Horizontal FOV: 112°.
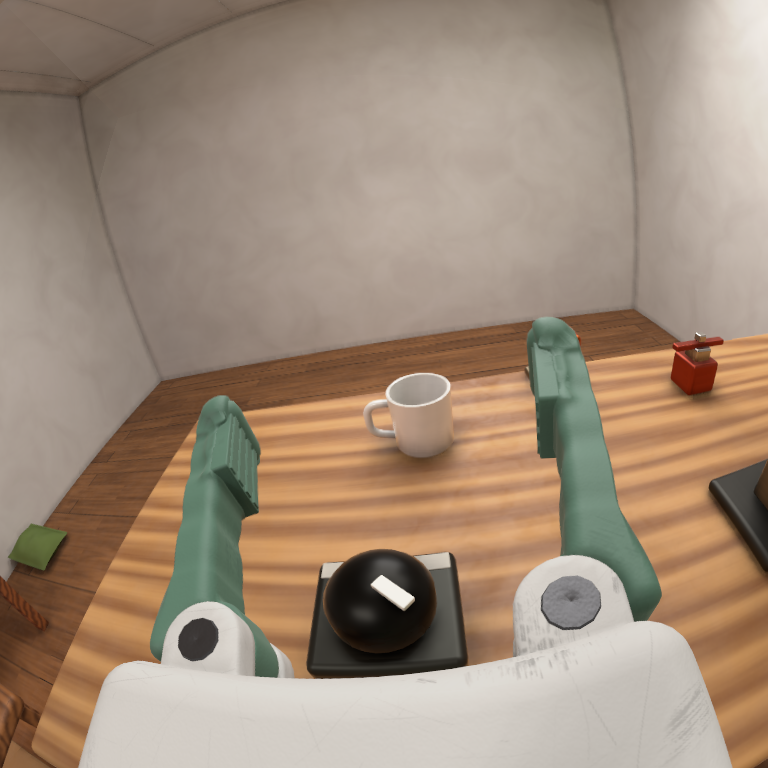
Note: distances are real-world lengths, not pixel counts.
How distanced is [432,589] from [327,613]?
70mm

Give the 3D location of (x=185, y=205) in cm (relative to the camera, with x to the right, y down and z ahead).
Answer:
(-155.0, -139.4, 258.8)

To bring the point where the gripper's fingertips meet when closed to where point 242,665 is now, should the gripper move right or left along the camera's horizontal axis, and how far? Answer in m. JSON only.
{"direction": "left", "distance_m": 0.024}

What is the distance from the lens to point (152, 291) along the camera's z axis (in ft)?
9.62

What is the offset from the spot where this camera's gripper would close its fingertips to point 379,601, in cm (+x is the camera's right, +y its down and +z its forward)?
(-0.2, 12.8, 7.7)

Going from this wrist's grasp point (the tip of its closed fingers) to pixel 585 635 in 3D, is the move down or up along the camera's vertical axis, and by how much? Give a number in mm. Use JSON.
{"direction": "down", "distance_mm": 33}

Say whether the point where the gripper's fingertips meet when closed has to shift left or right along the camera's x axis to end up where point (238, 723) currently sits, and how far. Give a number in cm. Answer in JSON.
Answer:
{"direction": "left", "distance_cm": 1.7}

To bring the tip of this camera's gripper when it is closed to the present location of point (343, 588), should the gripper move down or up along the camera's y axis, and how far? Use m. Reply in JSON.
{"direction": "down", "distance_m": 0.127}

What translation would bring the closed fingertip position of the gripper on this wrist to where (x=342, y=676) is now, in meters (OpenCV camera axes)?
(-0.027, 0.191, 0.074)

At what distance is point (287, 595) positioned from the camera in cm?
35.5

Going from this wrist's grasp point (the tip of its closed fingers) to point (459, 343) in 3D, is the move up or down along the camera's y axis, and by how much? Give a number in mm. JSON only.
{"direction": "up", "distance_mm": 304}

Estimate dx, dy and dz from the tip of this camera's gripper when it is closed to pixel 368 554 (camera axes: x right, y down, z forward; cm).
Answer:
(-1.0, 11.2, 11.2)

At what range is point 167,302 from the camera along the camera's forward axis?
2984 millimetres

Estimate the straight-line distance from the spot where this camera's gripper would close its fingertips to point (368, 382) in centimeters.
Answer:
246.9

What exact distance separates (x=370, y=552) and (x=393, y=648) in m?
0.07

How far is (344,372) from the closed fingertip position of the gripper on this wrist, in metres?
2.68

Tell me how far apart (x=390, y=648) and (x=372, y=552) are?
0.224ft

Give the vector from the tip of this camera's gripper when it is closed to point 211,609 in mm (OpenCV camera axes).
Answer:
(-32, 40, -74)

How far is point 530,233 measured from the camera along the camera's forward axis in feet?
8.82

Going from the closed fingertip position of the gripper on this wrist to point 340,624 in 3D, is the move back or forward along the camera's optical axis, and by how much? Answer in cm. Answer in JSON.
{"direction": "forward", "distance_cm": 7.7}
